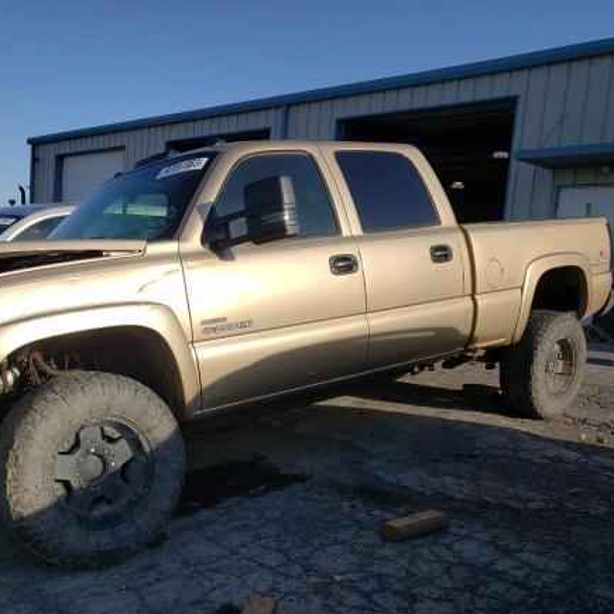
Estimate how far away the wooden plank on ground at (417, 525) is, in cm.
314.8
